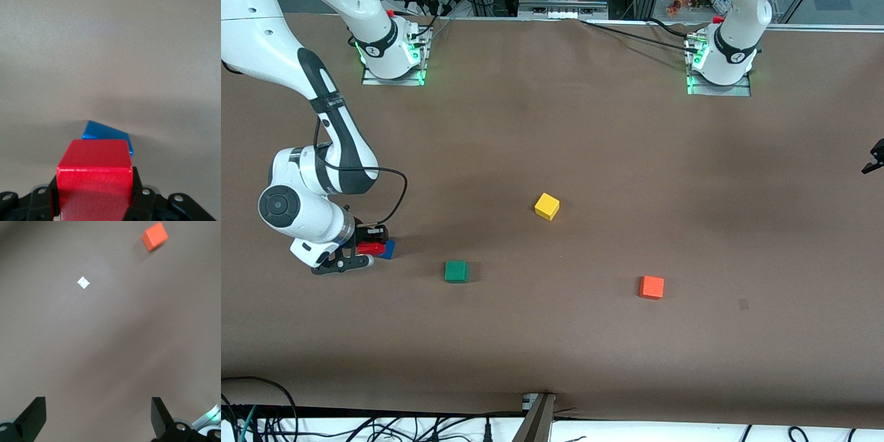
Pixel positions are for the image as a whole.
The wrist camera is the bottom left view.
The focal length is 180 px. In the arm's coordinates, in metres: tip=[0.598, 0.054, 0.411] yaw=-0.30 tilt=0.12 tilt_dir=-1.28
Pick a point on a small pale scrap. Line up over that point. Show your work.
Small pale scrap: at (83, 282)
Going straight down, the gripper lands at: (98, 329)
Error right in the picture ~ -0.042 m
Error up in the picture ~ 0.146 m
Picture right, in the arm's axes = (cos(yaw), sin(yaw)) = (cos(-0.30), sin(-0.30)) = (0.955, -0.296)
Picture up, in the arm's axes = (-sin(yaw), cos(yaw)) = (0.296, 0.955)
Move = error right * picture right + error up * picture up = -0.042 * (0.955, -0.296) + 0.146 * (0.296, 0.955) = (0.003, 0.152) m
Goal = tip + move = (0.598, 0.054) + (0.003, 0.152) = (0.601, 0.206) m
Distance to move = sqrt(0.003**2 + 0.152**2) = 0.152 m
Lined up already (within 0.02 m)? 0.152 >= 0.02, so no
